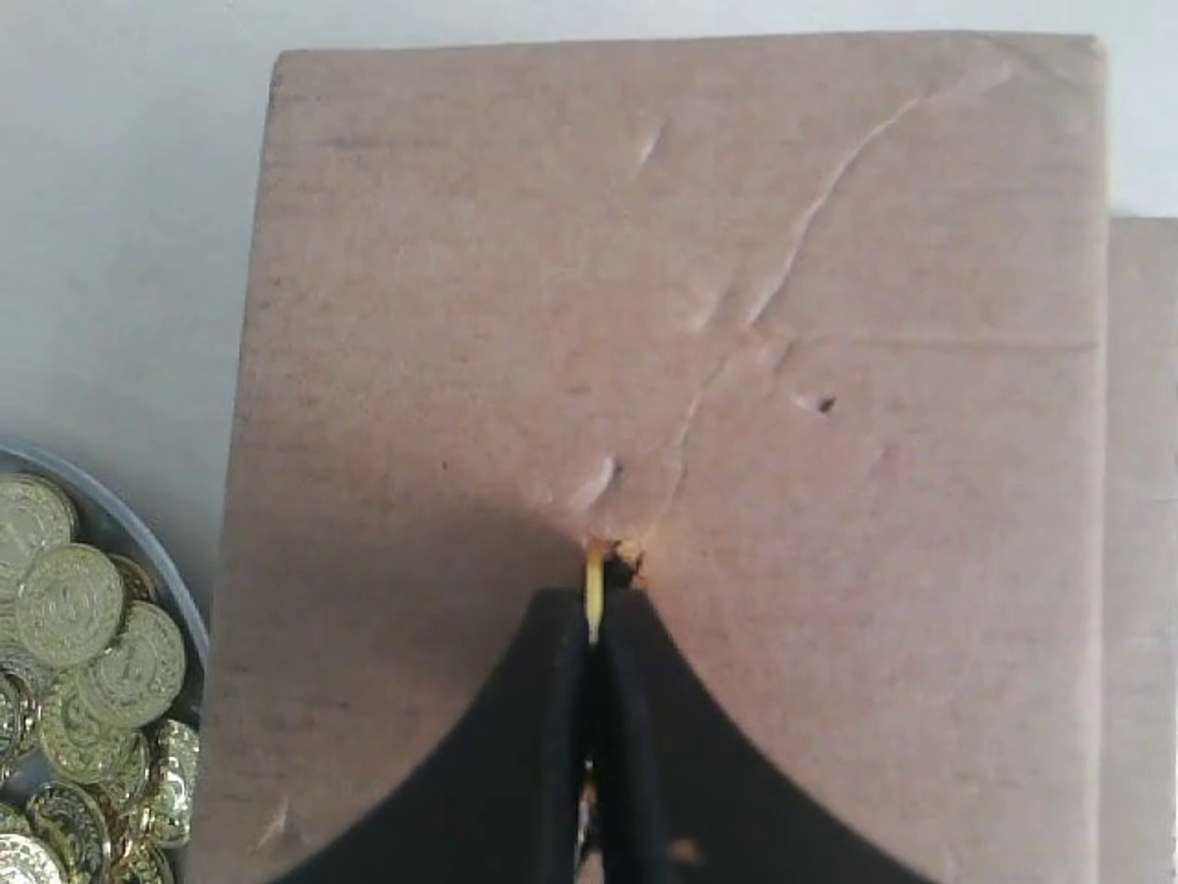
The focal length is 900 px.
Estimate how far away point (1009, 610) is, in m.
0.129
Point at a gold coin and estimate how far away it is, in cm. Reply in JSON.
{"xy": [129, 686], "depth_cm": 25.5}
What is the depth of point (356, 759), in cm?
14.5
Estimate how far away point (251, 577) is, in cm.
15.1
